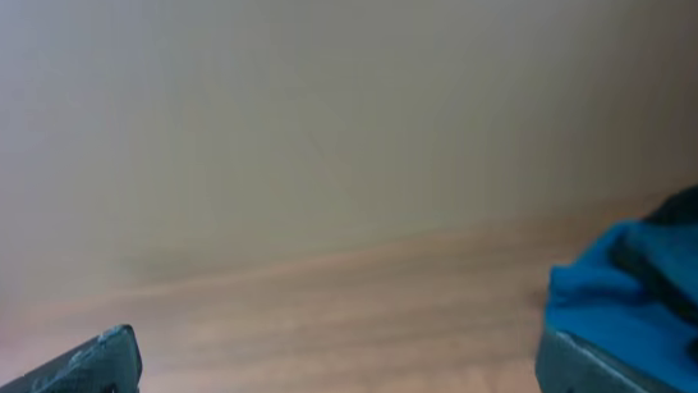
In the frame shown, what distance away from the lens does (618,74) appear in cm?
54.0

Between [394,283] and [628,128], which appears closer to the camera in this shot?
[394,283]

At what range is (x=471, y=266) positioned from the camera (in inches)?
20.35

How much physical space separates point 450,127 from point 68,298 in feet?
2.283

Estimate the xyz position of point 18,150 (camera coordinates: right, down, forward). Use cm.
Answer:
(-49.5, -6.9, 61.4)

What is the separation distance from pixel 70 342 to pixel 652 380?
0.690 m

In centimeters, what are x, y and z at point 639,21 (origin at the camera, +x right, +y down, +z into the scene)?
(36.6, -22.0, 51.6)

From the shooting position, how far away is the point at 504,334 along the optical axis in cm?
39.3

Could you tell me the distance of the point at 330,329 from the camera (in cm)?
46.4

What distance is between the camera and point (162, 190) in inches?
24.70

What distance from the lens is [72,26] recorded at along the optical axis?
1.785 ft

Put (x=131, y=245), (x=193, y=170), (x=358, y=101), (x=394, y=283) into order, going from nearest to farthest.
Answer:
(x=394, y=283) < (x=358, y=101) < (x=193, y=170) < (x=131, y=245)

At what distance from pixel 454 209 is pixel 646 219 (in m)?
0.236

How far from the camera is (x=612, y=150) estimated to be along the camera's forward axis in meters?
0.577

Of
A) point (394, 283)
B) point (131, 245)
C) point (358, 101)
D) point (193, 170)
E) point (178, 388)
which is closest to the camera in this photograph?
point (178, 388)

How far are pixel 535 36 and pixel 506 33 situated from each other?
0.036m

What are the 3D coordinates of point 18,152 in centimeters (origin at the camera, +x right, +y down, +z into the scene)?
(-49.6, -6.5, 61.5)

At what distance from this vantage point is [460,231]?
0.617 meters

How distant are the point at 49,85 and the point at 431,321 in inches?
23.60

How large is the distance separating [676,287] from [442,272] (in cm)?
23.6

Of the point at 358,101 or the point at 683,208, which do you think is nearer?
the point at 683,208

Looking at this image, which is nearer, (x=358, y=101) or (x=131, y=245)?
(x=358, y=101)

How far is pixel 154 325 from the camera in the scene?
1.839 feet
